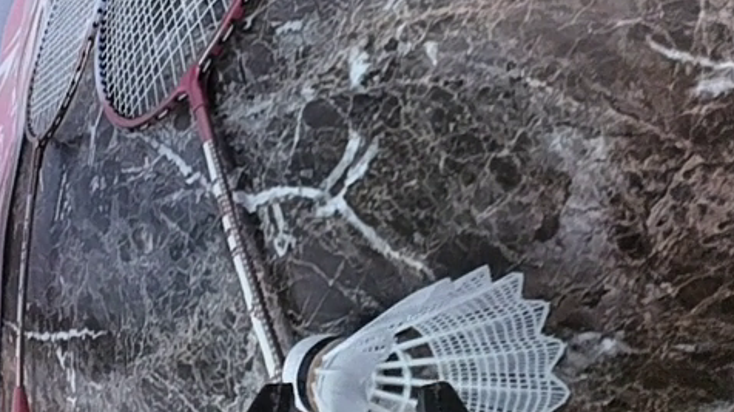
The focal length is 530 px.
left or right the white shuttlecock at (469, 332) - right
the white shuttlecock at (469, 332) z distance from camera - 137 mm
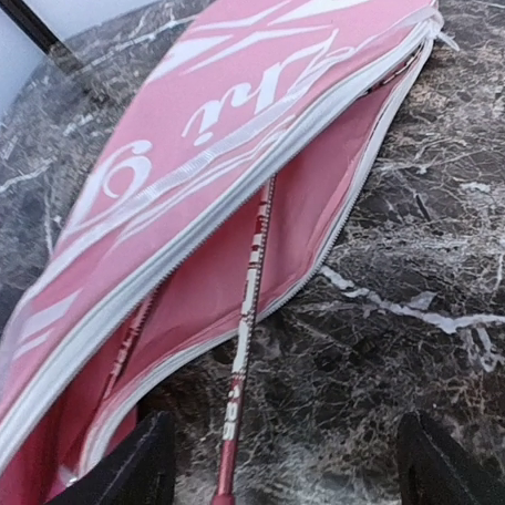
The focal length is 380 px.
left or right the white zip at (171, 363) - left
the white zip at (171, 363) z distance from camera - 182 mm
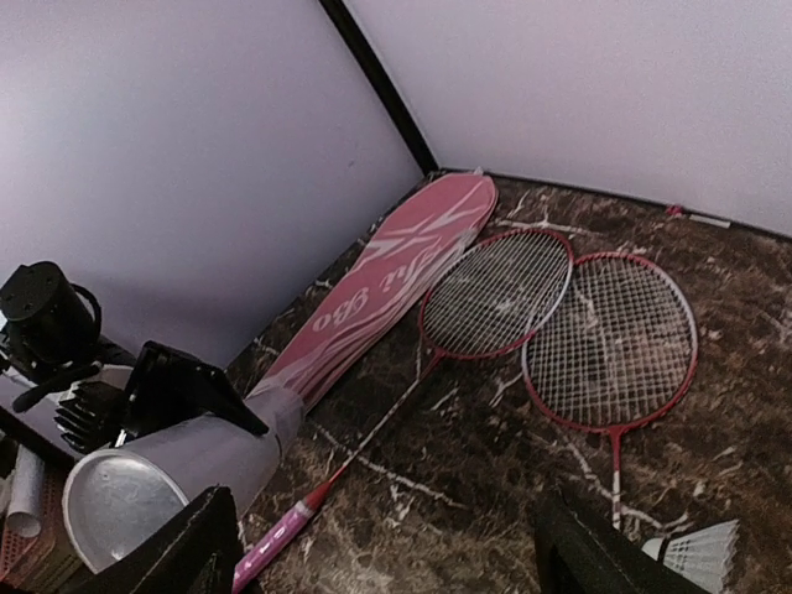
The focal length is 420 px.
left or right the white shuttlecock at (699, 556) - right
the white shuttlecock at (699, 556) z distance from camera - 206 mm
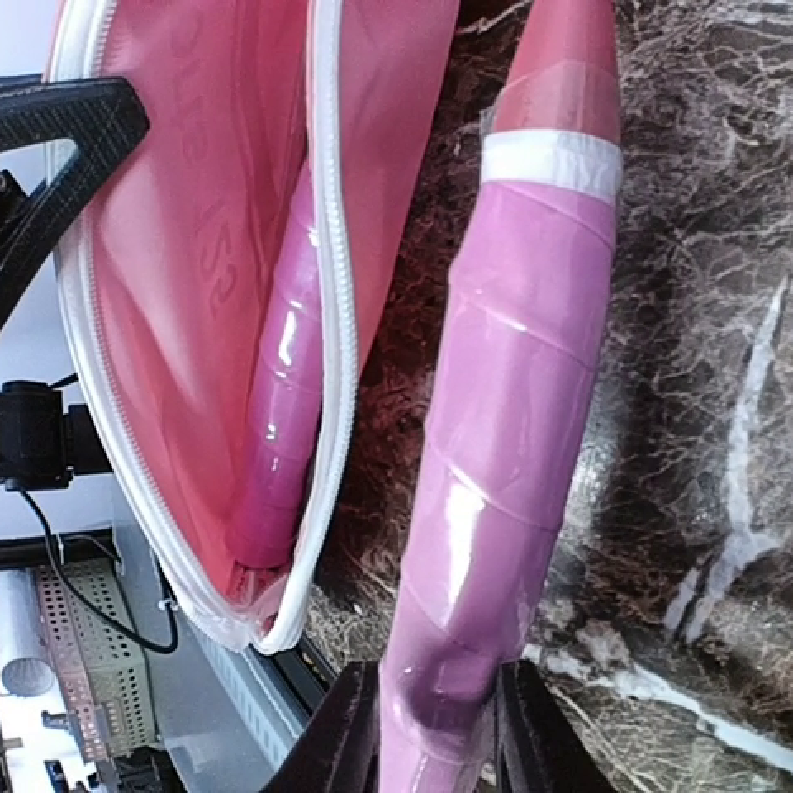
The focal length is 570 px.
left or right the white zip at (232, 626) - left
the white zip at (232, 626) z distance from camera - 176 mm
